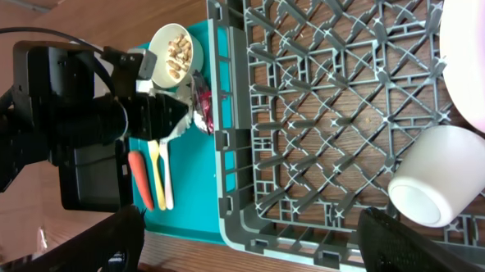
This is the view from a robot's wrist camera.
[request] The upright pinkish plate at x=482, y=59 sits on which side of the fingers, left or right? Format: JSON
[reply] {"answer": "right"}
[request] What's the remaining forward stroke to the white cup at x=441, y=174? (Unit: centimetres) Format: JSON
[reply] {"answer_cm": 12.4}
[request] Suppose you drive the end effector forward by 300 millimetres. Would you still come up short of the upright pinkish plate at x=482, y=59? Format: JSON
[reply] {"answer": false}
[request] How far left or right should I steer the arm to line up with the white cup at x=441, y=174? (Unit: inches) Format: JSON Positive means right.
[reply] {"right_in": 6.7}
